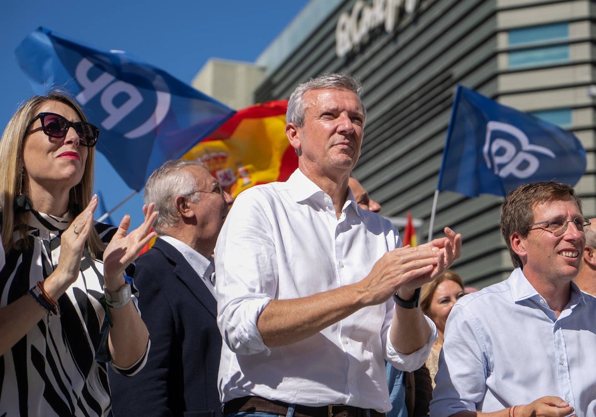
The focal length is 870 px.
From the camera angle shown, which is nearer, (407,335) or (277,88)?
(407,335)

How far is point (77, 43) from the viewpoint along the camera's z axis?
752cm

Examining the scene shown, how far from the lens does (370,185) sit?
4012 centimetres

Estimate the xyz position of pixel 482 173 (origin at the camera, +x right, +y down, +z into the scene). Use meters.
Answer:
(1.84, -0.35, 8.66)

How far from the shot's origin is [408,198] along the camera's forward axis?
36.0m

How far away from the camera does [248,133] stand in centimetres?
816

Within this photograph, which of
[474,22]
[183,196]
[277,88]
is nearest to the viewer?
[183,196]

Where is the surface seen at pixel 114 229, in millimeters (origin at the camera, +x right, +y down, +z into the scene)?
(-765, 88, 3613)

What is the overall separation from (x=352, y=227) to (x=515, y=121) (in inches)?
240

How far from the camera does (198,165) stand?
5.14m

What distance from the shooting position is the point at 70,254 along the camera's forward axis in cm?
292

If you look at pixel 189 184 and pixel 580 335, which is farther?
pixel 189 184

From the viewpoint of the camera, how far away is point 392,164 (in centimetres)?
3772

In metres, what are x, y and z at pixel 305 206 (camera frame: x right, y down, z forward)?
(0.03, -0.01, 3.28)

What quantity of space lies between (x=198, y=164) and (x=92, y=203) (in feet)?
6.86

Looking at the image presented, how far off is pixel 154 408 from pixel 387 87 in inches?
1374

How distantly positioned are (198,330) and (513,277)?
1.43 metres

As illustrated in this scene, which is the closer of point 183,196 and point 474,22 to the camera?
point 183,196

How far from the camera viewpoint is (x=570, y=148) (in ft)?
30.0

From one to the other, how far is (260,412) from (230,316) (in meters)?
0.34

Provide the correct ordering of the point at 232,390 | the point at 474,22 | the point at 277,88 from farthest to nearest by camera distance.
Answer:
the point at 277,88 > the point at 474,22 > the point at 232,390

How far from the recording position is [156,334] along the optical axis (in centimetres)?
390

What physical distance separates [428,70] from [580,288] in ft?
97.9
